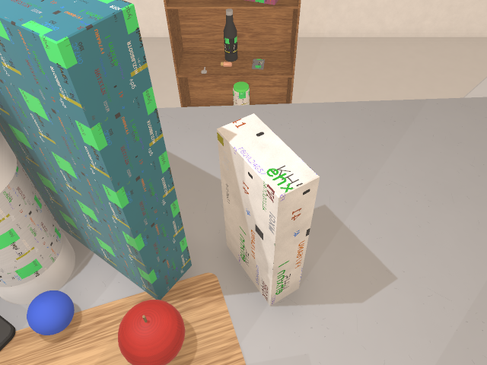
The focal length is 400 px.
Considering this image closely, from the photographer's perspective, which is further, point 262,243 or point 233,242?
point 233,242

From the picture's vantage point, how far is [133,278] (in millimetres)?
430

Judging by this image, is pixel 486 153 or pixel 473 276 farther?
pixel 486 153

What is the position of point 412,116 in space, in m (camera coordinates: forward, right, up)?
(0.626, 0.266, 0.103)

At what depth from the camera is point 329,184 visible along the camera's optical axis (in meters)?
0.535

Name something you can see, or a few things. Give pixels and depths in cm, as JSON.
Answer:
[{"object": "box", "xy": [265, 204], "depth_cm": 31.3}]

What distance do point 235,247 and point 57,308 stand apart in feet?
0.613

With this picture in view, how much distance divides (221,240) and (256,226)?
13.3 cm

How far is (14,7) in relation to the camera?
0.230 m

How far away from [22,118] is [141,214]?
0.391 feet

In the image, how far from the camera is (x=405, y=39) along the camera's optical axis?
2.598m

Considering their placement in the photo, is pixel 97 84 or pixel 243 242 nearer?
pixel 97 84

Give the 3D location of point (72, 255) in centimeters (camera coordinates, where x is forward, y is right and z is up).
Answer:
(45.7, -19.6, -8.4)

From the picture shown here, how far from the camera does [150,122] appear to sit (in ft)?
0.947

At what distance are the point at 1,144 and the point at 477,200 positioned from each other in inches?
21.10

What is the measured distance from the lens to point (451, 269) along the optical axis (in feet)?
1.469

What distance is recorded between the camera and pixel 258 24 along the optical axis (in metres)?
1.830

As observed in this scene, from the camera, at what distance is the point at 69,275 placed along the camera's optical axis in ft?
1.472
